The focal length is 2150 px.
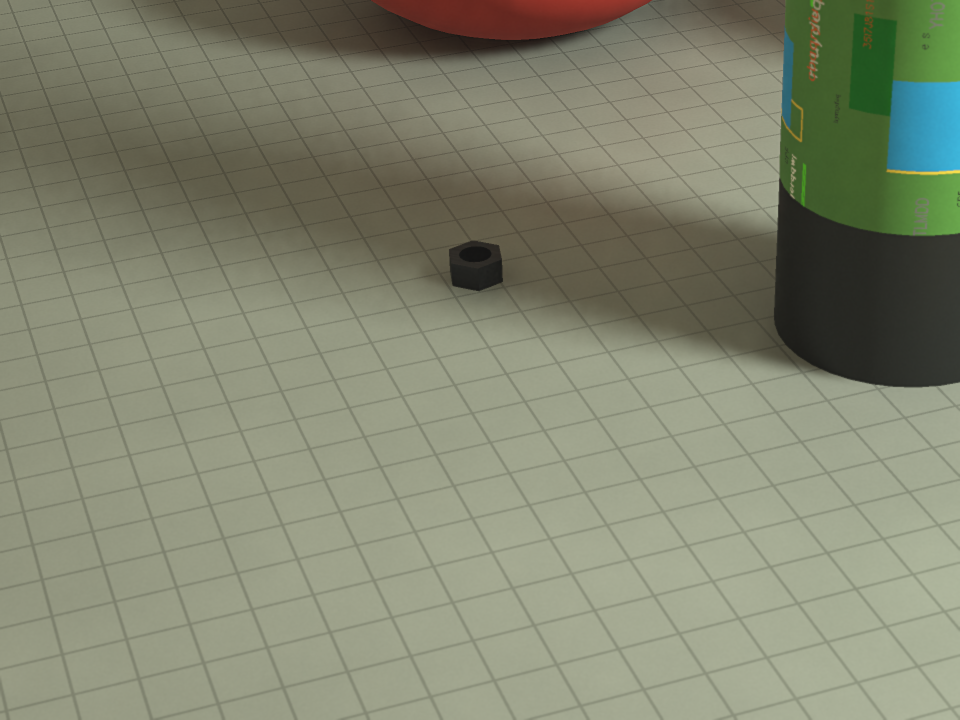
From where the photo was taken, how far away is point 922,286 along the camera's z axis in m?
0.482

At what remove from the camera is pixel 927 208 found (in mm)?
471

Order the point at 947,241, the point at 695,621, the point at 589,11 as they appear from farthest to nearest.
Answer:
the point at 589,11
the point at 947,241
the point at 695,621

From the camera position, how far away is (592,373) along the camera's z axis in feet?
1.662

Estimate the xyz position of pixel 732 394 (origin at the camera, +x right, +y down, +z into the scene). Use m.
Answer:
(0.058, 0.008, 0.496)

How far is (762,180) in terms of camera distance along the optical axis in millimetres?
586

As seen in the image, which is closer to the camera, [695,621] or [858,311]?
[695,621]

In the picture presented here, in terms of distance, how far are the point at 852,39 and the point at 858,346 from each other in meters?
0.075

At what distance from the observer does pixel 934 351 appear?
0.491 meters

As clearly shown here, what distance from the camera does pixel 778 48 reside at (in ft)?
2.163

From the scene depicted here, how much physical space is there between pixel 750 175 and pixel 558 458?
0.474ft

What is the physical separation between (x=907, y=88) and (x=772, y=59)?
0.651 feet

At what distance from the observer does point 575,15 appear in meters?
0.641

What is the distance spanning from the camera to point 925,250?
0.477m

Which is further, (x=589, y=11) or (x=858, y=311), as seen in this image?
(x=589, y=11)

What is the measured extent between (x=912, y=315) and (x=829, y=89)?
0.185ft

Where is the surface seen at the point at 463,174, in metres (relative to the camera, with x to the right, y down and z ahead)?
(-0.005, -0.051, 0.596)

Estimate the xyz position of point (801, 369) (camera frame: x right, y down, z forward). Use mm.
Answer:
(75, 2, 504)

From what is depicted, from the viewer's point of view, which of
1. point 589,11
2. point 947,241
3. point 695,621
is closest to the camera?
point 695,621

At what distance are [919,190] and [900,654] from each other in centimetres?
10.9

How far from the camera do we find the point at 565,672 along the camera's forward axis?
41.6 cm
